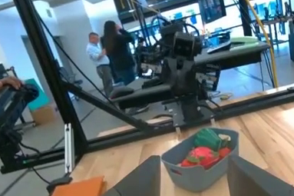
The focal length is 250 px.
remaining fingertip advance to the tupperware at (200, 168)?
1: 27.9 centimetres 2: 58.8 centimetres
1
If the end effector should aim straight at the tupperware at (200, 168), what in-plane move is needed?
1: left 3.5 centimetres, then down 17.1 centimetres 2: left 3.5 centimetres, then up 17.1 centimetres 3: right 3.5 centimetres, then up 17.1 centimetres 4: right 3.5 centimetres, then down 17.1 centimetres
4
